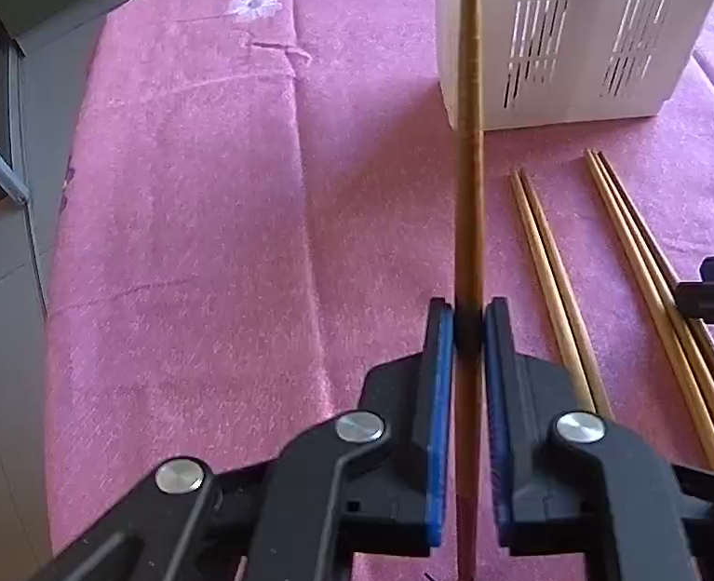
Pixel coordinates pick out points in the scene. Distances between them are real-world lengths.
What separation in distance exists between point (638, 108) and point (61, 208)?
0.35 m

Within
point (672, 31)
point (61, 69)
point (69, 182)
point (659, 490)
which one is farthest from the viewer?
point (61, 69)

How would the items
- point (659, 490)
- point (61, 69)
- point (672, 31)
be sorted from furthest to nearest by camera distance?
point (61, 69) → point (672, 31) → point (659, 490)

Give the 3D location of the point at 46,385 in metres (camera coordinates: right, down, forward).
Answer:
(-0.170, 0.059, 0.278)

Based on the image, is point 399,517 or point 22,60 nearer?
point 399,517

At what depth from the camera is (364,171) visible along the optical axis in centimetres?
30.6

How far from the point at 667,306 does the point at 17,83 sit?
70.28 inches

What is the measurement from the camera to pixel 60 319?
291 millimetres

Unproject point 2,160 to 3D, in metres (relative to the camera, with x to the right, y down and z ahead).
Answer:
(-0.864, -0.253, 1.159)

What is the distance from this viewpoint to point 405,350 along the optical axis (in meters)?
0.26

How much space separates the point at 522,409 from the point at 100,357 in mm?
252

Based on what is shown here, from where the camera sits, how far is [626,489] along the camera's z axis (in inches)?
2.68

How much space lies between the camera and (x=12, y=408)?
1049mm

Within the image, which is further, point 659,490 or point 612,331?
point 612,331

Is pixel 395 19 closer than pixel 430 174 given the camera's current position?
No

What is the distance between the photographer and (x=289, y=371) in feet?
0.87

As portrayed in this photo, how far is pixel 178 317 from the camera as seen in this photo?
0.28 m

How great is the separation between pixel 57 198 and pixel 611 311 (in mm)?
1332

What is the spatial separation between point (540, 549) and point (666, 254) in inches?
9.25

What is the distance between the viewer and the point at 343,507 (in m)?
0.08

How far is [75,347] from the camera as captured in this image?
0.28 m

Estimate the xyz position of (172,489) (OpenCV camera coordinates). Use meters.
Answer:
(-0.027, 0.029, 0.076)

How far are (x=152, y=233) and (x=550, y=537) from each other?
0.28m
